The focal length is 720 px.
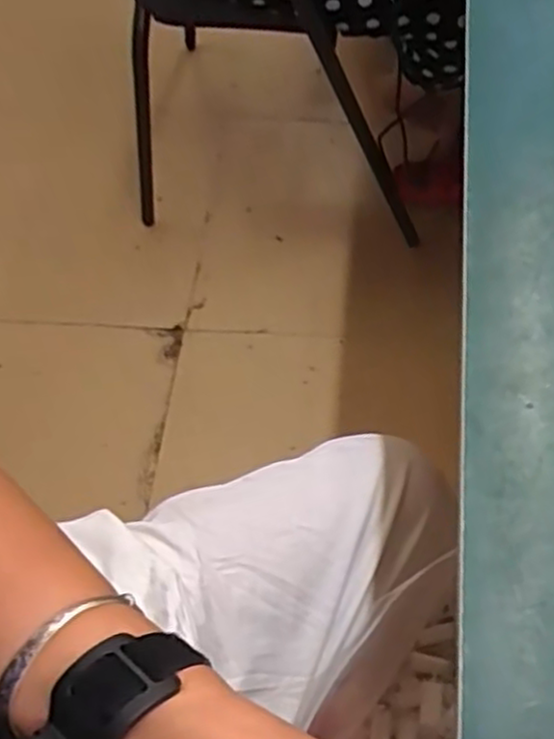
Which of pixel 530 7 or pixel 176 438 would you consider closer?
pixel 530 7

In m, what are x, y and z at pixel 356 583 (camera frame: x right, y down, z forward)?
(0.063, 0.169, 0.550)

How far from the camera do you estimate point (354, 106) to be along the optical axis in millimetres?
1310

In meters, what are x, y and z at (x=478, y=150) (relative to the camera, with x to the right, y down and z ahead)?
(0.124, -0.129, 0.446)

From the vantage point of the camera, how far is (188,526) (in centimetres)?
53.4

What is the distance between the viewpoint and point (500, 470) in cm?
33.3

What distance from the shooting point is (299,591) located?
529 millimetres

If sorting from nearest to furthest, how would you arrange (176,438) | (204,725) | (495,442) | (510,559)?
(204,725) → (510,559) → (495,442) → (176,438)

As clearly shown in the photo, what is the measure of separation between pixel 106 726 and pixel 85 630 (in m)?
0.046

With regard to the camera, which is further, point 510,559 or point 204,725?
point 510,559

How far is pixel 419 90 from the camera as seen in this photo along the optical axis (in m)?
1.210

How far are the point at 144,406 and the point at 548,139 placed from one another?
0.982 metres

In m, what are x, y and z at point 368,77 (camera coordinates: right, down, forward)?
(0.156, -0.449, 1.217)

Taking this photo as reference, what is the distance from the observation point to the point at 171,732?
25.0 centimetres

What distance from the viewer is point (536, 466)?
0.331 metres

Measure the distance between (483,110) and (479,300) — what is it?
0.458 feet

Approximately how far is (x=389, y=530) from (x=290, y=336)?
757 mm

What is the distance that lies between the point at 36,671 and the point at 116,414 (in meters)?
1.060

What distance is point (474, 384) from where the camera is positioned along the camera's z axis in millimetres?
363

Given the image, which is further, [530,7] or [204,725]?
[530,7]

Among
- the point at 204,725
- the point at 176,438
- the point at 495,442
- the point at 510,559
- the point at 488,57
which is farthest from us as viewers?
the point at 176,438

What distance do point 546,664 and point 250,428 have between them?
101.8 centimetres

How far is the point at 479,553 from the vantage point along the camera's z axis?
1.029 ft
